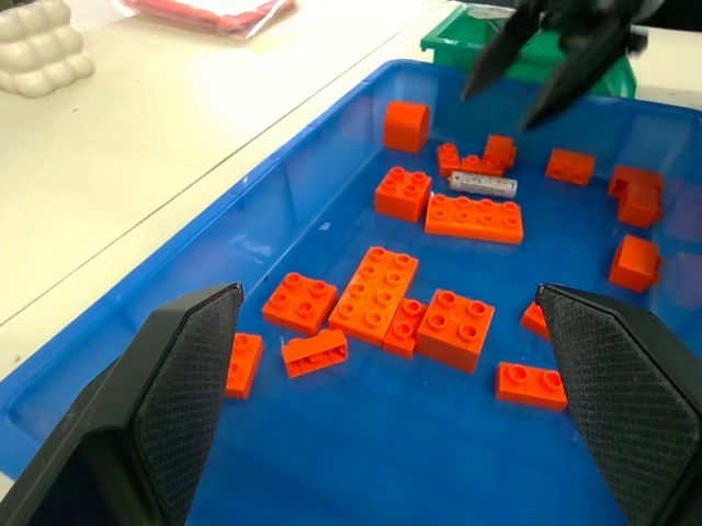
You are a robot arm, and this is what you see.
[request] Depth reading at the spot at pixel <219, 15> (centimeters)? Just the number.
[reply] 54.3
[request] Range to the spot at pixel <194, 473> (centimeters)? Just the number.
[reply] 7.2
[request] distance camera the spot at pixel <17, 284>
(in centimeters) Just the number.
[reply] 25.5
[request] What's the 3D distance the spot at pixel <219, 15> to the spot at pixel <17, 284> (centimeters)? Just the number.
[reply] 44.2
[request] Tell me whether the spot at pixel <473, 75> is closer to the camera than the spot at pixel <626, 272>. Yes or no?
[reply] no
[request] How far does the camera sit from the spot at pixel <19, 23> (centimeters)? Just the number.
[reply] 40.1
